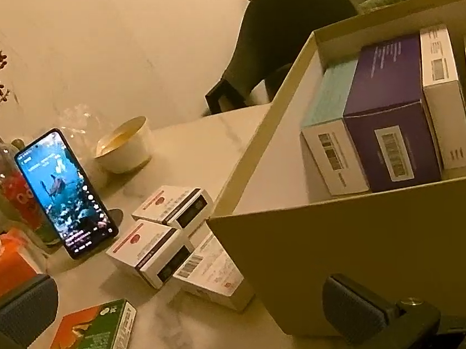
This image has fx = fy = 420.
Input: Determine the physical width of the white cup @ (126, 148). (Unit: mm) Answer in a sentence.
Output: My estimate is 96 millimeters.
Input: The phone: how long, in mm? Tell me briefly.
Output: 161 millimeters or so.
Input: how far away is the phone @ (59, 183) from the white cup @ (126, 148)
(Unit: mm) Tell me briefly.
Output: Best guess: 160 millimeters.
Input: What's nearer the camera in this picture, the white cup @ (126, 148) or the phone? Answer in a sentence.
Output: The phone sits closer.
